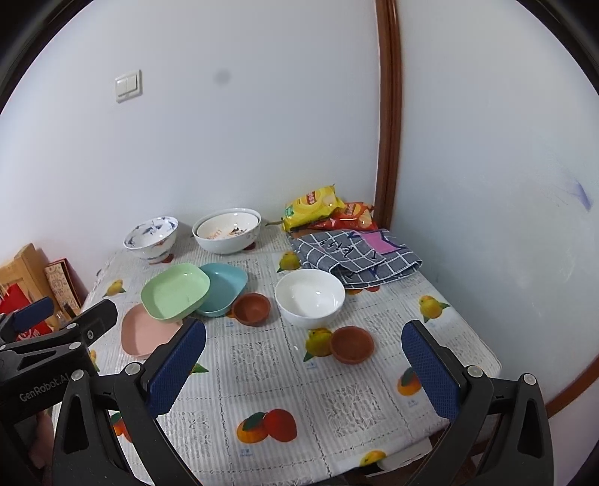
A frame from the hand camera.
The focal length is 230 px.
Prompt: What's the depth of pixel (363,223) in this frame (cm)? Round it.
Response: 62 centimetres

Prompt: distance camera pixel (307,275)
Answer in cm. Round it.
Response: 44 centimetres

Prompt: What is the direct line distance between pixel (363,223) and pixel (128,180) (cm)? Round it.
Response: 72 centimetres

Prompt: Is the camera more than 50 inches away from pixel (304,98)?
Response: no

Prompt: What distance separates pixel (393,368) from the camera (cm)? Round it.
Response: 32 centimetres

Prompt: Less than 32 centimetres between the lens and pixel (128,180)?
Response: no

